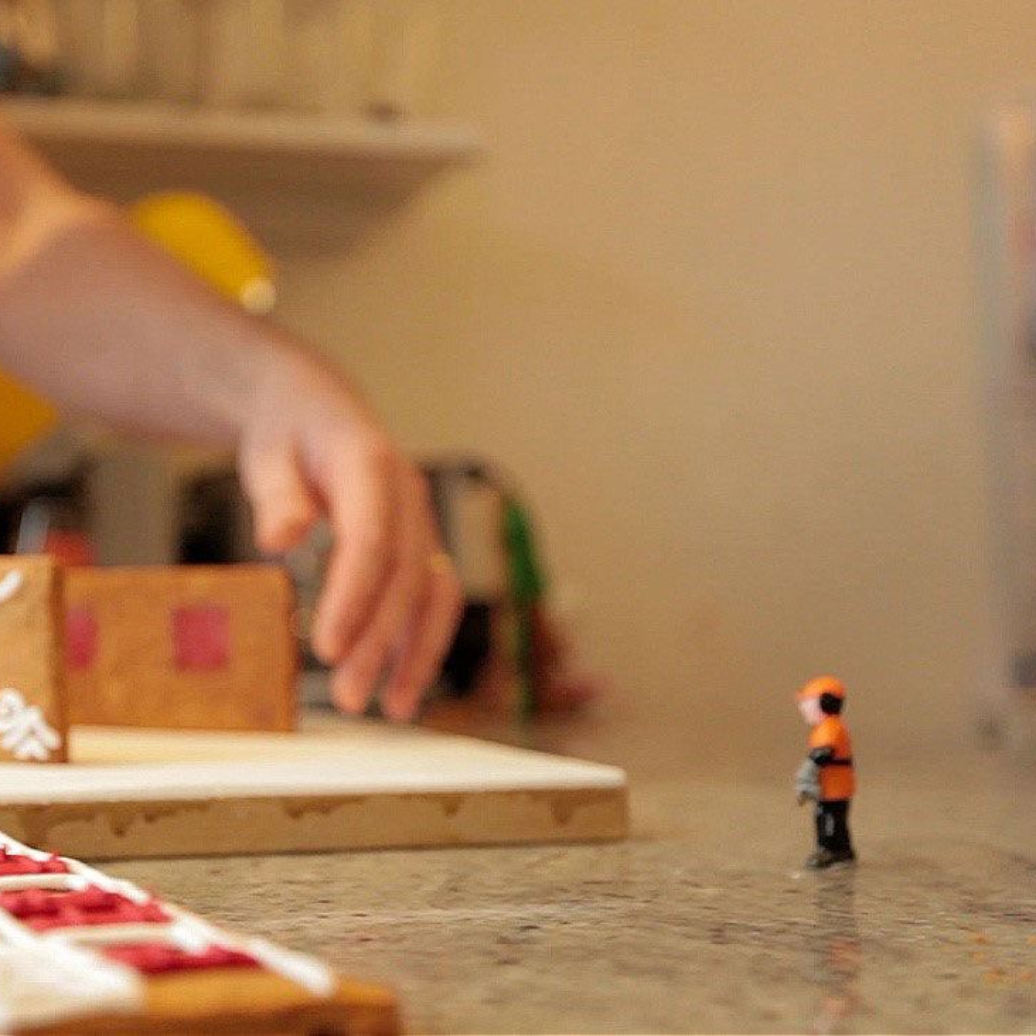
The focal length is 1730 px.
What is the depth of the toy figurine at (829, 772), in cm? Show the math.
Endpoints: (824, 676), (824, 868)
Physical size ≈ 6.6 cm
Size in the image = 868 - 676 = 192 px
Distance = focal length × physical size / size in the image = 1730 × 6.6 / 192 = 59.5 cm
